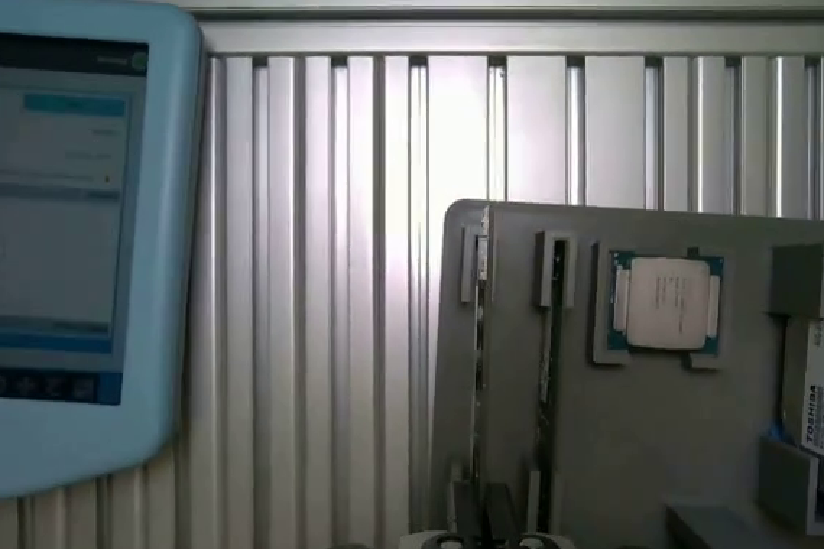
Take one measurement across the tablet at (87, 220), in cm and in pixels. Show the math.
Real size ≈ 21.5 cm
Edge pixels: (87, 0), (87, 476)
Apparent size = 476 - 0 = 476 px
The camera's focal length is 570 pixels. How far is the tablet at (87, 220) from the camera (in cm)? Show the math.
Distance = focal length · real size / apparent size = 570 · 21.5 / 476 = 25.7 cm
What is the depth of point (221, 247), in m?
0.290
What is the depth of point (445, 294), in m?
0.278
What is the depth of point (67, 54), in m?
0.259
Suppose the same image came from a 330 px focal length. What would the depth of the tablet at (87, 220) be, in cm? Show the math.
Distance = focal length · real size / apparent size = 330 · 21.5 / 476 = 14.9 cm
